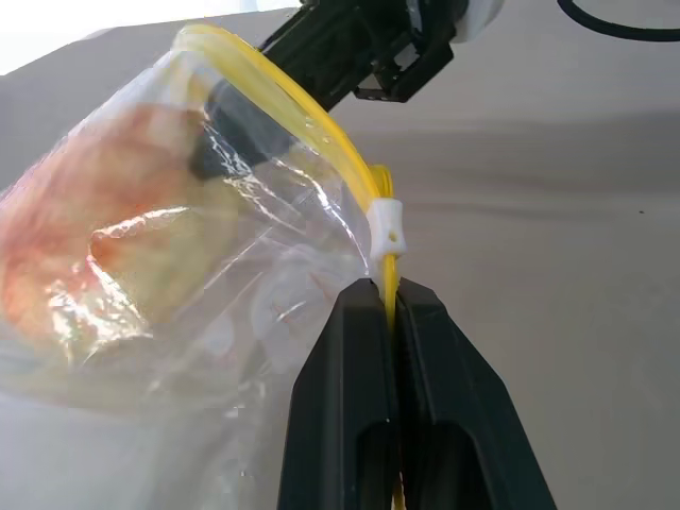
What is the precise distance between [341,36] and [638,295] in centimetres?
15.0

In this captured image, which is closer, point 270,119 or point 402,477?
point 402,477

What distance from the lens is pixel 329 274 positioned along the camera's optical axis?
0.140m

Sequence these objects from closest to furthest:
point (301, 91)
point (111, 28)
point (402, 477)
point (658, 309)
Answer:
point (402, 477) → point (301, 91) → point (658, 309) → point (111, 28)

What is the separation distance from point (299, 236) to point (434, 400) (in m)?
0.086

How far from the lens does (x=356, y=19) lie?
132mm

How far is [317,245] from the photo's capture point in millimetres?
138

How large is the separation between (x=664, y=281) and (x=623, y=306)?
0.90 inches

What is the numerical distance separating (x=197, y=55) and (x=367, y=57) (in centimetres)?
5.4

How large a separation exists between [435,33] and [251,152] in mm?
72

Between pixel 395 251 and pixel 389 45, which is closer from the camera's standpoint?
pixel 395 251

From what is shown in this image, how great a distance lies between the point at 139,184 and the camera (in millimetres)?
131

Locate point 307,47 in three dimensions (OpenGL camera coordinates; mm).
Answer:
(-11, 69, -135)

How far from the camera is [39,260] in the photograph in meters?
0.133

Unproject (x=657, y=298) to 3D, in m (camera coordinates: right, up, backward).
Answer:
(0.125, -0.016, -0.164)

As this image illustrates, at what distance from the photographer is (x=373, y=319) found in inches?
2.94

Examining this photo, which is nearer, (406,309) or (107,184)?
(406,309)

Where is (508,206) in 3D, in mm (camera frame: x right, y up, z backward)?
(84, 26, -210)

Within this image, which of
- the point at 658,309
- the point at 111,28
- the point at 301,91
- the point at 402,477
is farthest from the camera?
the point at 111,28

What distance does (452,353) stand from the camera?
6.8cm

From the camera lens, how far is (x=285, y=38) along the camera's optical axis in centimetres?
13.4

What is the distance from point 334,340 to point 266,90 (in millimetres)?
72

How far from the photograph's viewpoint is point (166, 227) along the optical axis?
0.133 meters
